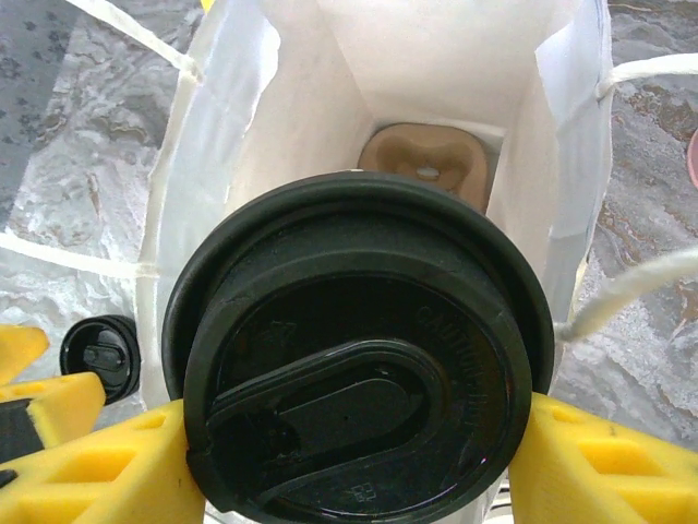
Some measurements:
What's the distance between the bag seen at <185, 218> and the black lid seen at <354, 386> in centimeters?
Around 12.1 centimetres

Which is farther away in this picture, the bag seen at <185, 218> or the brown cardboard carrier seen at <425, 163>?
The brown cardboard carrier

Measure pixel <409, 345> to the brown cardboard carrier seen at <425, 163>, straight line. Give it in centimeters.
Around 32.3 centimetres

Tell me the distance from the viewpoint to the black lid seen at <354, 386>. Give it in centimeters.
Around 8.2 centimetres

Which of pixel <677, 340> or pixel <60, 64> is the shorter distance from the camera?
Pixel <677, 340>

